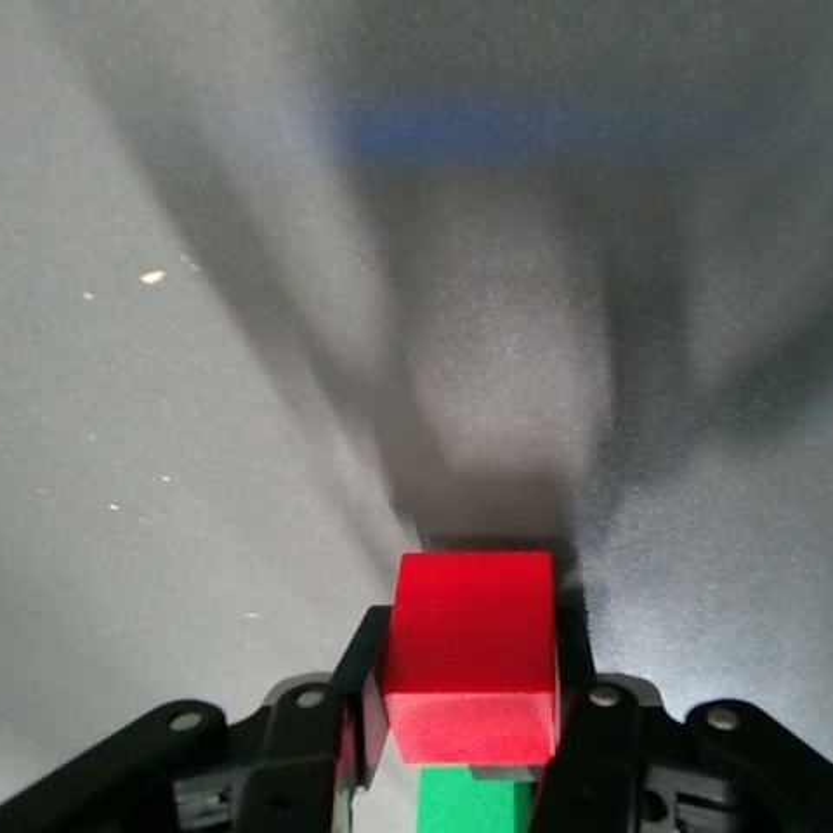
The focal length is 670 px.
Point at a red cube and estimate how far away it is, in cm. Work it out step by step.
Location: (471, 651)
Opposite edges: (470, 552), (470, 764)
Size in pixels = 764 − 552 = 212 px
Actual size ≈ 4.5 cm
Distance = focal length × actual size / size in pixels = 670 × 4.5 / 212 = 14.2 cm
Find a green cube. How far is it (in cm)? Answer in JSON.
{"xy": [474, 802], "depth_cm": 17.9}
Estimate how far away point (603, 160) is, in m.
0.102
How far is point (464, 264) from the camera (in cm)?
11.6
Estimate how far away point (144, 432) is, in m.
0.149
